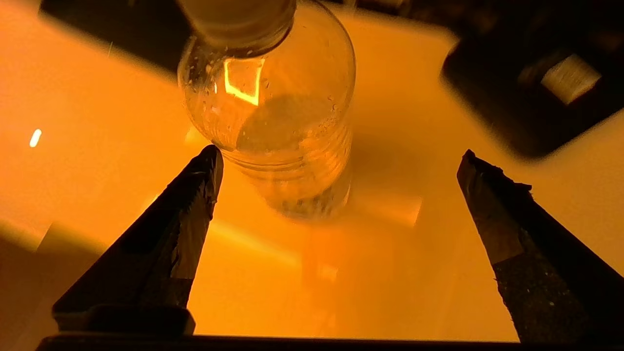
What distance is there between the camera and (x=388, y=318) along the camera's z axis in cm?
21.3

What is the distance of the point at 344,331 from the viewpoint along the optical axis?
215 mm

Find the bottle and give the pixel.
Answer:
[273,112]

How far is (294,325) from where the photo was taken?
220 mm

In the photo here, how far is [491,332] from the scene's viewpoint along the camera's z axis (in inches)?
7.89

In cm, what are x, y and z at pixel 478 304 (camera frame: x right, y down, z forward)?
(11.0, 8.6, 20.6)

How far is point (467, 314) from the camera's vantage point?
20.6 centimetres

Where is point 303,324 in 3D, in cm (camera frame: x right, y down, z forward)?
(-0.6, 10.4, 21.9)

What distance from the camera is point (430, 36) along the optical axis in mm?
270

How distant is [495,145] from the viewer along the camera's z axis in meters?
0.23

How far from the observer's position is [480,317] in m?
0.20
